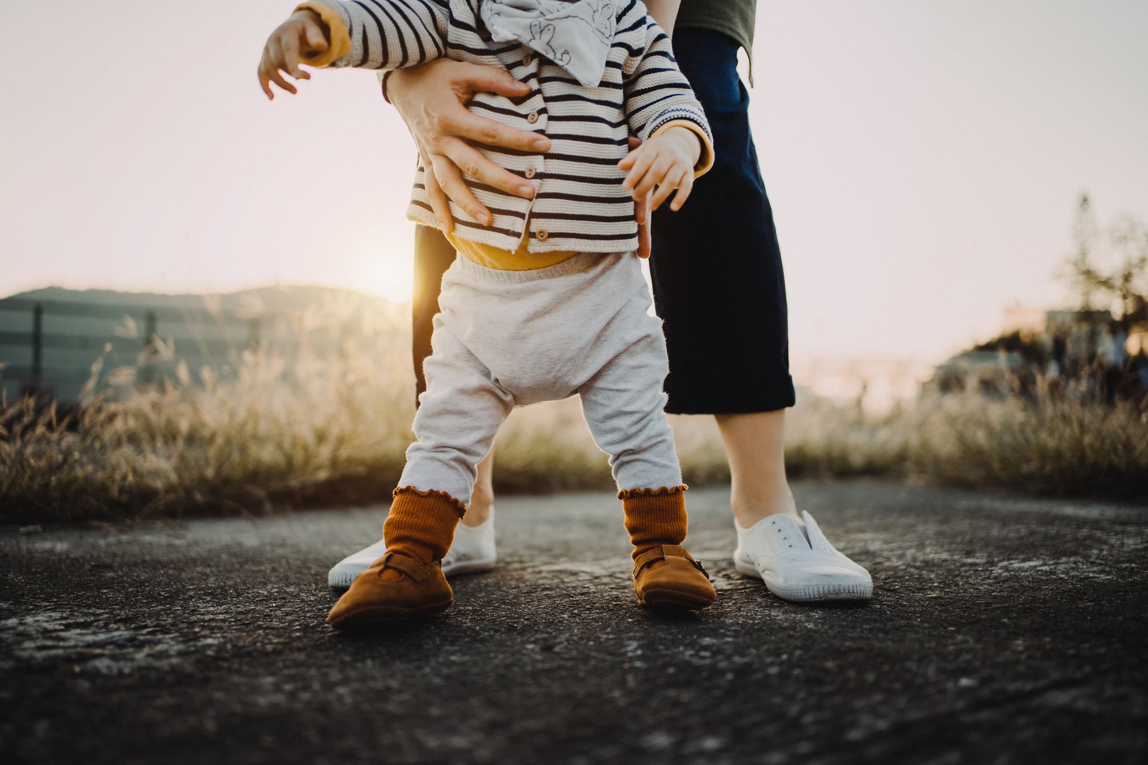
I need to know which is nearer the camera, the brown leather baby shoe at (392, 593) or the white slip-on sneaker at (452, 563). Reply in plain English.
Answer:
From the camera's viewpoint, the closer of the brown leather baby shoe at (392, 593) and the white slip-on sneaker at (452, 563) is the brown leather baby shoe.
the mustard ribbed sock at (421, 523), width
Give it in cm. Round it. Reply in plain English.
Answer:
The mustard ribbed sock at (421, 523) is roughly 7 centimetres across.
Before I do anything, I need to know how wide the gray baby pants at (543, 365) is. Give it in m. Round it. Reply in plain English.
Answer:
Side to side, the width of the gray baby pants at (543, 365) is about 0.22 metres.
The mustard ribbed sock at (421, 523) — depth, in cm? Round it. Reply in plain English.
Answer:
The mustard ribbed sock at (421, 523) sits 67 centimetres from the camera.
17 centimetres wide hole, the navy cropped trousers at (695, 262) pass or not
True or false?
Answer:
False.
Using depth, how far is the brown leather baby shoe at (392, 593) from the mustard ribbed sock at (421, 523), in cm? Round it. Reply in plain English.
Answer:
From the brown leather baby shoe at (392, 593) to the mustard ribbed sock at (421, 523) it is 7 centimetres.
